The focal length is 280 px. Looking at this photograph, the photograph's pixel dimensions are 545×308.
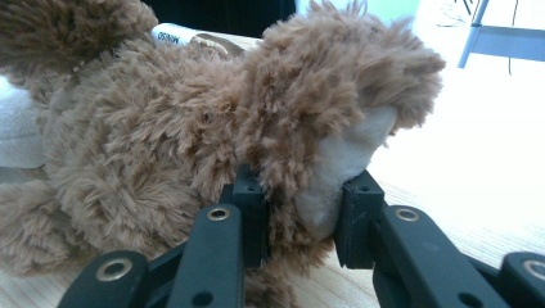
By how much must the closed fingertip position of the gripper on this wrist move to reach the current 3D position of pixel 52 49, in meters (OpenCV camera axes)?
(-0.106, -0.053, 0.010)

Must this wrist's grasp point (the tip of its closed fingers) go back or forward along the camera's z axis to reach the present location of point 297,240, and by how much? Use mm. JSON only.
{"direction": "back", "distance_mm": 31}

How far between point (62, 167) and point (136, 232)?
0.04 meters

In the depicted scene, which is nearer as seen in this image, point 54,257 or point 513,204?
point 54,257

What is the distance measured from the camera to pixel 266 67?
7.7cm

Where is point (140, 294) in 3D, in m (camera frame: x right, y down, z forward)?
(-0.025, 0.027, 0.053)

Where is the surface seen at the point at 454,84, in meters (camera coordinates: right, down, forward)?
(0.236, -0.090, 0.358)

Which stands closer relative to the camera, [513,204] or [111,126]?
[111,126]

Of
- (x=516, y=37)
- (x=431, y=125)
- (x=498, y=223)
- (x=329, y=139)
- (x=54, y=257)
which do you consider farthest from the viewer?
(x=516, y=37)

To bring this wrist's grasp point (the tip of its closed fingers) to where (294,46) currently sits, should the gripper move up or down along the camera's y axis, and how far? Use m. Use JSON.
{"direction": "up", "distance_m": 0.036}

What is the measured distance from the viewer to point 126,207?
0.10 m

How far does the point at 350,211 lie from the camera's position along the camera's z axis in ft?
0.24

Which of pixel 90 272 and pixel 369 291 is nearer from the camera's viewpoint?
pixel 90 272

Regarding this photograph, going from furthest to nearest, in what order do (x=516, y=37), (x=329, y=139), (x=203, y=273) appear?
1. (x=516, y=37)
2. (x=329, y=139)
3. (x=203, y=273)

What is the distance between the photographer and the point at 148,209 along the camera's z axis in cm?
9.4

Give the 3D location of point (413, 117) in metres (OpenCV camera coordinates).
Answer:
(0.039, -0.010, 0.077)

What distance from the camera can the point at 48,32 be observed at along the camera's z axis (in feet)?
0.38

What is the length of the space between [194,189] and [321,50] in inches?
2.31

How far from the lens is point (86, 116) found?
0.10 m

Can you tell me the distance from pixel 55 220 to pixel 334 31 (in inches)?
5.28

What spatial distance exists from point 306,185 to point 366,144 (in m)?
0.02

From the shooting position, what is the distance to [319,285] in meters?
0.15

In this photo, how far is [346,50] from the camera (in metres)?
0.07

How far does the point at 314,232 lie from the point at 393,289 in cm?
2.4

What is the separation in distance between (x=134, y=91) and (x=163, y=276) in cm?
7.0

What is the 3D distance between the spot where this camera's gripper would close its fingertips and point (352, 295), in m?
0.09

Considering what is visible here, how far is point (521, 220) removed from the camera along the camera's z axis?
185 millimetres
